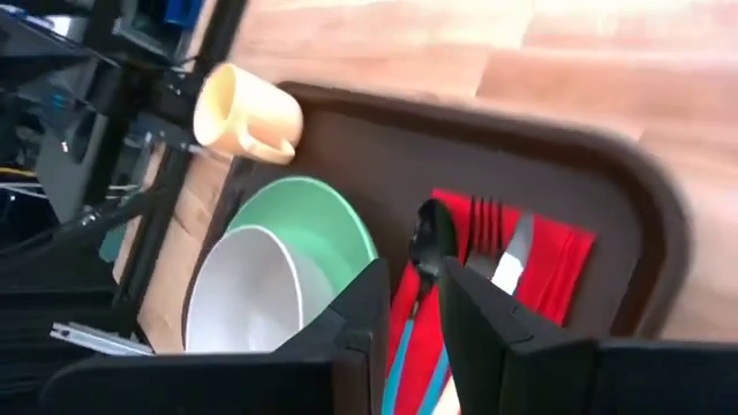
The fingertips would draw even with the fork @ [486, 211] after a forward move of fifteen centimetres.
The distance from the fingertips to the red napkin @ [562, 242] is fifteen centimetres.
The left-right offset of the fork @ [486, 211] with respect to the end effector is seven centimetres right.
